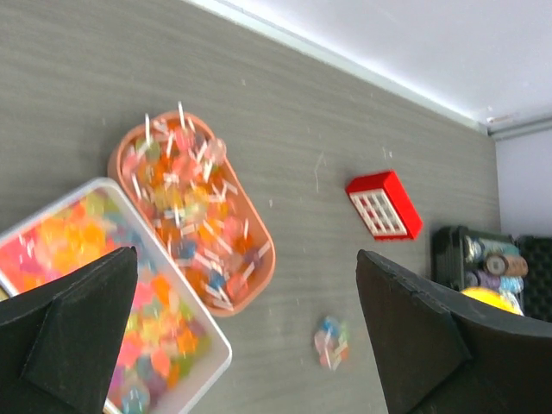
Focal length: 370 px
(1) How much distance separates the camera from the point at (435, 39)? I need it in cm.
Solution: About 53.7 centimeters.
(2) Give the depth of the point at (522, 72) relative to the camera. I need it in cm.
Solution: About 63.7 centimeters.
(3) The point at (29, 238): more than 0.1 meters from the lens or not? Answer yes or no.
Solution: Yes.
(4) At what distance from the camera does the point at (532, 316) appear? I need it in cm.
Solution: About 72.7 centimeters.
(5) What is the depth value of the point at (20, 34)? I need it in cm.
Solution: About 29.5 centimeters.
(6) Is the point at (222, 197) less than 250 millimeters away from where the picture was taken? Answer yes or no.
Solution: No.
